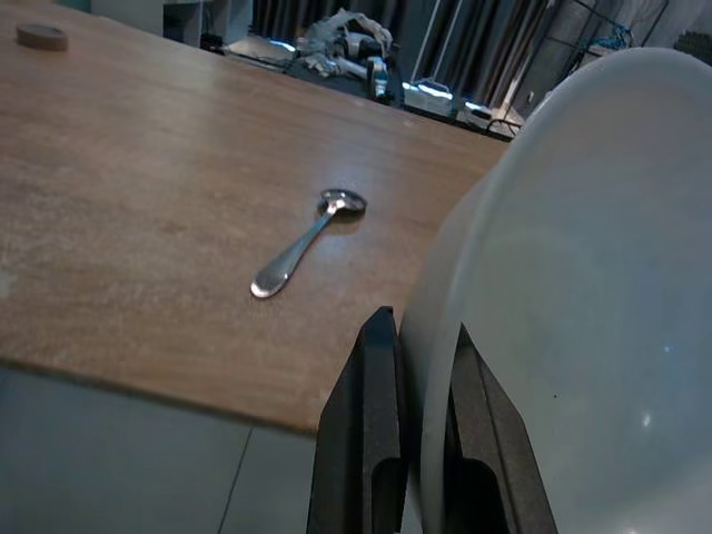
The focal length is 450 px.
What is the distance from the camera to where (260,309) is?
0.865ft

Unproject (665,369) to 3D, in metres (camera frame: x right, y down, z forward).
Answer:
(0.100, 0.035, 0.146)

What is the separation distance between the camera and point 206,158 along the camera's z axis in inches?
16.34

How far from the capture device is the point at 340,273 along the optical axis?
31.6 cm

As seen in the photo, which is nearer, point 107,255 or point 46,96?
point 107,255

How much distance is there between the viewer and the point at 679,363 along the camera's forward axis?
5.72 inches

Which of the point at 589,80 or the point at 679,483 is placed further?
the point at 679,483

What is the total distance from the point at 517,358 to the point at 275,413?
0.124 metres

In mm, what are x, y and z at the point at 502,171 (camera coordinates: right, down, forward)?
(22, -13, 68)

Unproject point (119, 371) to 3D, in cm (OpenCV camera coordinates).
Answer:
(-10.6, 4.9, 20.5)

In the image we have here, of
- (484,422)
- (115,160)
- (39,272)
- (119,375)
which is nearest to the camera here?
(484,422)

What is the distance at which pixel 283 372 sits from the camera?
22.9 cm

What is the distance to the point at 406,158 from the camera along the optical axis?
0.570 m

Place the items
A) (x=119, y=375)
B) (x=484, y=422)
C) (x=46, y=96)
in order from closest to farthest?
(x=484, y=422)
(x=119, y=375)
(x=46, y=96)

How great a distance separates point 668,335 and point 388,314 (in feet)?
0.351

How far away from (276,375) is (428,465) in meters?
0.168

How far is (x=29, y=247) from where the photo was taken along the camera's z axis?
0.255 meters

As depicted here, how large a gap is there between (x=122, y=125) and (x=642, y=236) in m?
0.437

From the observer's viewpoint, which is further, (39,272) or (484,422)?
(39,272)

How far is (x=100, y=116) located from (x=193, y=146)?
92mm

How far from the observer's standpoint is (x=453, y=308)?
0.069m

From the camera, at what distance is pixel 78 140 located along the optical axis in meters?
0.375

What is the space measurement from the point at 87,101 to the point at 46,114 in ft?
0.184
